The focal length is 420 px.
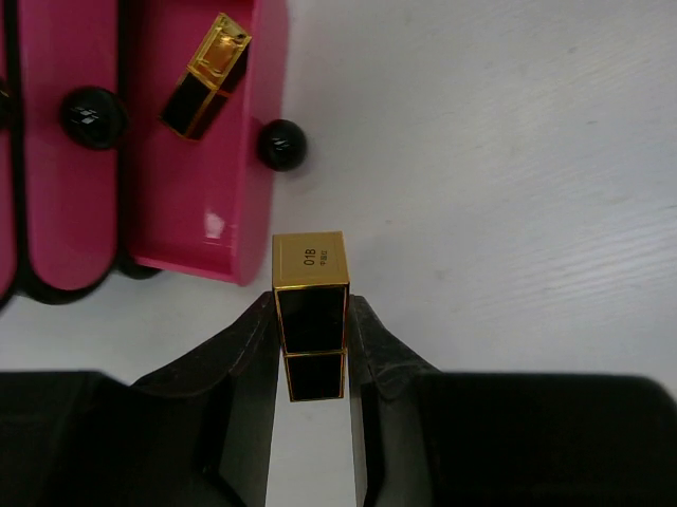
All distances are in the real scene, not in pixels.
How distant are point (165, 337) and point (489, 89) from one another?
28.6cm

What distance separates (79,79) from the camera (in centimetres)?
20.4

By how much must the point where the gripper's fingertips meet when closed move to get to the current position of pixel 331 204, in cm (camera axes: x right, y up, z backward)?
(0.6, 5.1, -11.9)

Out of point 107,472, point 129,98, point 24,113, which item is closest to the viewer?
point 107,472

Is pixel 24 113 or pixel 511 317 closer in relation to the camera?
pixel 24 113

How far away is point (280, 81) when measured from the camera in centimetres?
25.8

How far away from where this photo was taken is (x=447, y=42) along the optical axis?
232 millimetres

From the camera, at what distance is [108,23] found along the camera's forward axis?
0.212 meters

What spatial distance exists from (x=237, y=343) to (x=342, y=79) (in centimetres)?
20.4

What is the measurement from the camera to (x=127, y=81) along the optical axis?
0.268 metres

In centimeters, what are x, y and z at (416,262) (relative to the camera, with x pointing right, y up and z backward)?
(5.3, -0.3, -25.9)

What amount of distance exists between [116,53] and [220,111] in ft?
0.211

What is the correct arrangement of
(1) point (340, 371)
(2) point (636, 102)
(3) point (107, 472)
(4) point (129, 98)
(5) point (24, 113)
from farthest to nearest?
(4) point (129, 98) → (2) point (636, 102) → (5) point (24, 113) → (1) point (340, 371) → (3) point (107, 472)

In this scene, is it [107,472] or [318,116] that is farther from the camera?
[318,116]

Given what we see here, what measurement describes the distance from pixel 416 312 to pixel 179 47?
22.6 cm

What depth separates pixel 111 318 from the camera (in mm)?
339

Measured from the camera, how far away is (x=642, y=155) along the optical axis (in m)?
0.215

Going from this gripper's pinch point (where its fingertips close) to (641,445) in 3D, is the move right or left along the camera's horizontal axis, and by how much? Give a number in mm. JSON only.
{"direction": "right", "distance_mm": 28}

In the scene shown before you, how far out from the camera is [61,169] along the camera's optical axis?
20.3cm

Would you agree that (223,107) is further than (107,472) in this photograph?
Yes

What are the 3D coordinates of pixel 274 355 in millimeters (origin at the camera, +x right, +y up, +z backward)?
(-17, -29, -124)

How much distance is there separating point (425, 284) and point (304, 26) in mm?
176

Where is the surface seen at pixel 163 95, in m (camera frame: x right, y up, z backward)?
(-0.109, 0.106, -0.269)

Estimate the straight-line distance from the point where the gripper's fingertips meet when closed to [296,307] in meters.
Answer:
0.020

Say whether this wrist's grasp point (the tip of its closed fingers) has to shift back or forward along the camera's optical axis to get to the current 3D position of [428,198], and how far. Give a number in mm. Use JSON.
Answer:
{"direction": "forward", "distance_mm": 101}

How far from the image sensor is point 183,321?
318mm
